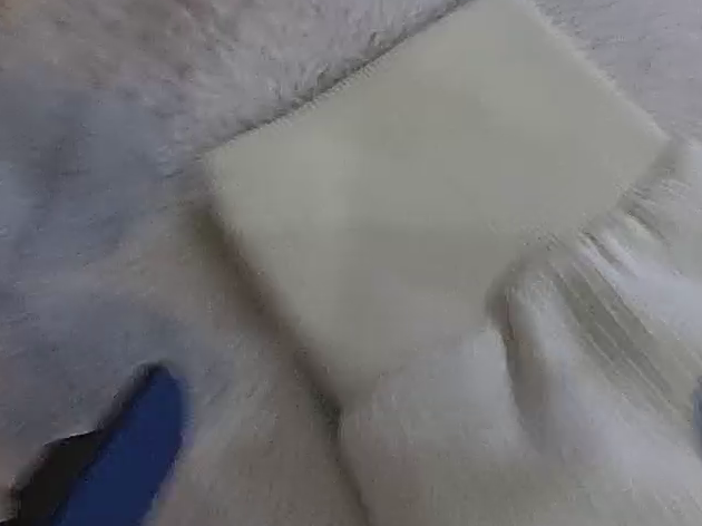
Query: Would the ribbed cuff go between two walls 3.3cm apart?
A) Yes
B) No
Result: B
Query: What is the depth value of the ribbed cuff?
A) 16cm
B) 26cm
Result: A
